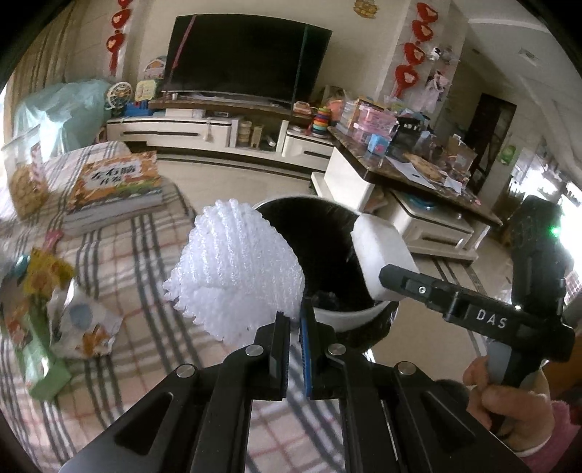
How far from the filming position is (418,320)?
0.94 metres

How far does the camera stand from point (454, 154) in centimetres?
132.8

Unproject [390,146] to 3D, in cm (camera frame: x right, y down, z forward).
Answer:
(57.6, -62.2, 118.4)

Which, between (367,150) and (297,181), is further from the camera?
(297,181)

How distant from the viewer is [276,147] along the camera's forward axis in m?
1.59

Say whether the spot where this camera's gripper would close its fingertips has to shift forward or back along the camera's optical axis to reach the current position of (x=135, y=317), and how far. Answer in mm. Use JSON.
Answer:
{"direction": "forward", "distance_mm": 28}

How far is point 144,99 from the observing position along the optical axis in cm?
120.8

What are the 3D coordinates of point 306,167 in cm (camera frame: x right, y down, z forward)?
(9.0, -61.2, 162.7)

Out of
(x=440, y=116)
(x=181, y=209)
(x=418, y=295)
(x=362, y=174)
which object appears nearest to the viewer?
(x=418, y=295)

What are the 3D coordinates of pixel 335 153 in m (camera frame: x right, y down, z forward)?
(0.247, -0.579, 1.273)

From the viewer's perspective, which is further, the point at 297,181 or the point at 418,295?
the point at 297,181

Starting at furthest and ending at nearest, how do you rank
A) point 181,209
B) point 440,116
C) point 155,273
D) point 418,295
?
point 440,116, point 181,209, point 155,273, point 418,295

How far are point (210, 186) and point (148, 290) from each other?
124.1cm

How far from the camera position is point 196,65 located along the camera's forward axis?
113.2 cm

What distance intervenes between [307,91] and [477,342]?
6.467ft

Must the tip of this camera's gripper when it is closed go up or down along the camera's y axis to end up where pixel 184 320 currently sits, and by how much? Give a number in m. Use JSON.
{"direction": "down", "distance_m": 0.026}

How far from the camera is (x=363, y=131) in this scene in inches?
38.54

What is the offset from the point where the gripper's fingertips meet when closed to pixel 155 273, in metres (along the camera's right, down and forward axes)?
(-0.133, -0.012, 0.059)

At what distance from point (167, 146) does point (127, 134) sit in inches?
15.25

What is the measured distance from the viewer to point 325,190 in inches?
51.40

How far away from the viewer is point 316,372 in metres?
0.07

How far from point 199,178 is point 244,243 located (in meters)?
1.42

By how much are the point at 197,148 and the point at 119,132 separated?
72.4 centimetres

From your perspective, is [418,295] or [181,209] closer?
[418,295]

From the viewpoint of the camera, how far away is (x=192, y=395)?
0.05m

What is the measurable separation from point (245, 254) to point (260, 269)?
0.01 meters

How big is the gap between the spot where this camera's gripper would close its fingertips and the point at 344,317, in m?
0.08
